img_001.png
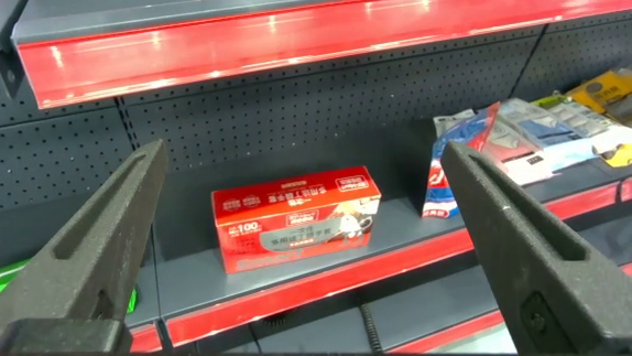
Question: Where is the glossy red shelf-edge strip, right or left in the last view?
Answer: left

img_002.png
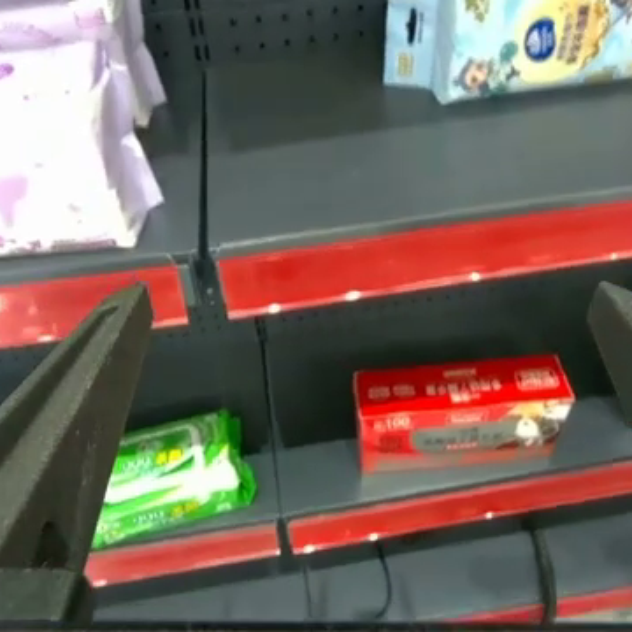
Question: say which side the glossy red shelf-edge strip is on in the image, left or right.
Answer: right

